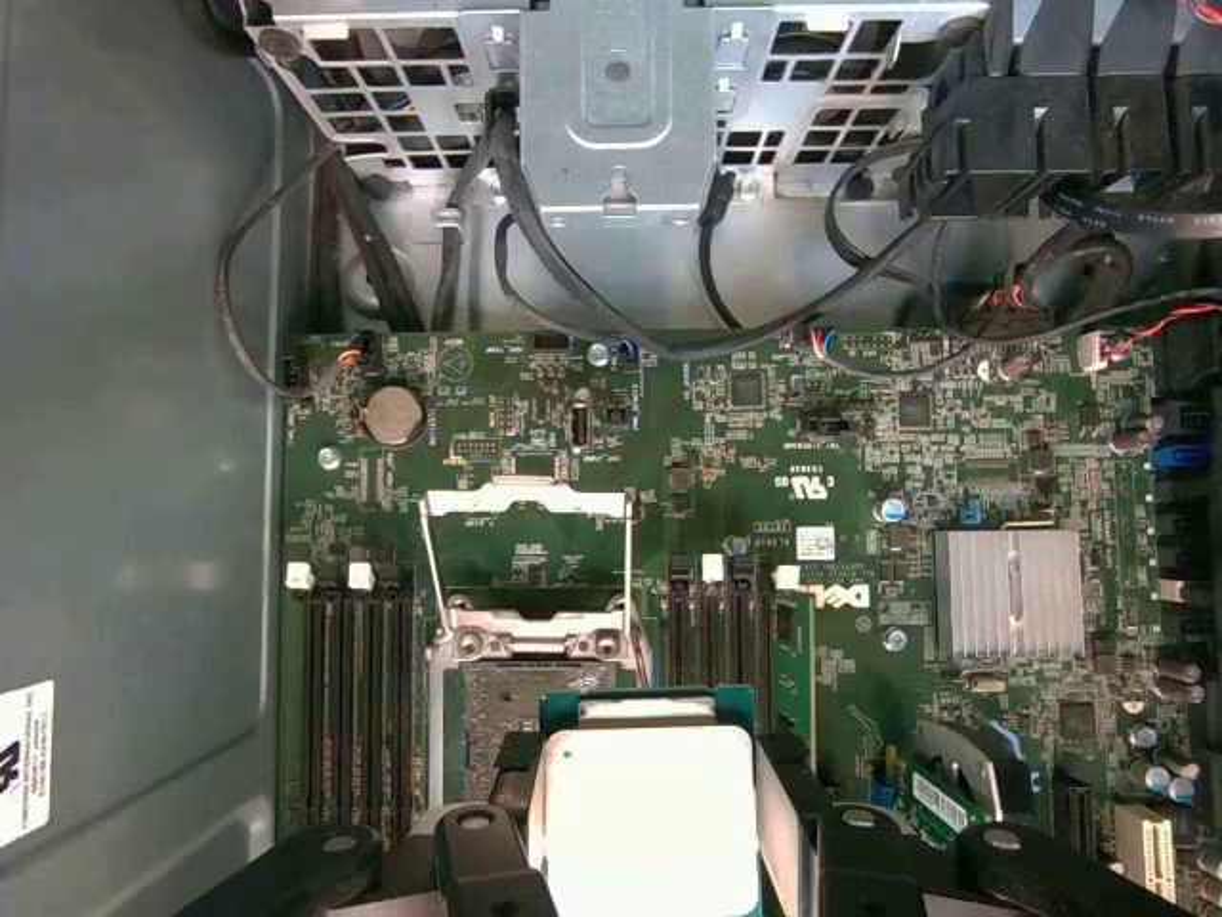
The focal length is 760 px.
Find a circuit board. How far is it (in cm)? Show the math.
Position in the image: (795, 488)
Edge pixels: (295, 584), (1156, 599)
Size in the image = sqrt((1156 - 295)^2 + (599 - 584)^2) = 861 px
Actual size: about 28.9 cm
Distance from the camera = focal length * actual size / size in the image = 760 * 28.9 / 861 = 25.5 cm
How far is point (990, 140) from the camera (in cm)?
19.2
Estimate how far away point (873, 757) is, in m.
0.25
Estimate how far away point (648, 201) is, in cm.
18.6
